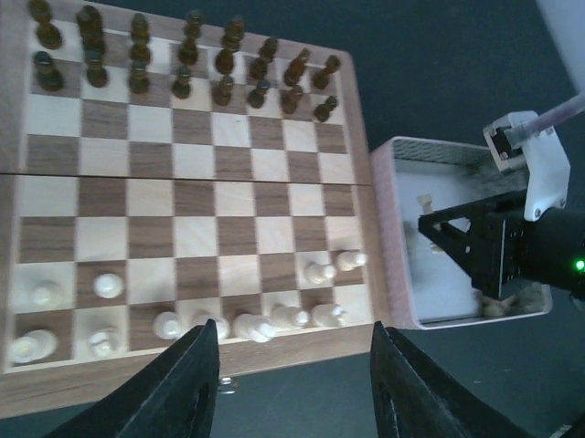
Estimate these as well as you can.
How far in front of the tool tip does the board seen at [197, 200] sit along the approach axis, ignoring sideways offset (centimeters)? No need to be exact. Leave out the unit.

17

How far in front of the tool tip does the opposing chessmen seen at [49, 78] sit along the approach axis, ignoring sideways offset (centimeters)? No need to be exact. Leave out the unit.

18

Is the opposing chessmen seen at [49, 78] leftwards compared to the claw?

yes

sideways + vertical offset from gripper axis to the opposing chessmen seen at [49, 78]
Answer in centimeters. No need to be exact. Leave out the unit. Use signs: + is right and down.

-17, -6

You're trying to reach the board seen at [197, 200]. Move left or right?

left

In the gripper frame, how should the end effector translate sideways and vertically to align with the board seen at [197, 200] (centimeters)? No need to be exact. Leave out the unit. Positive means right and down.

-7, 3

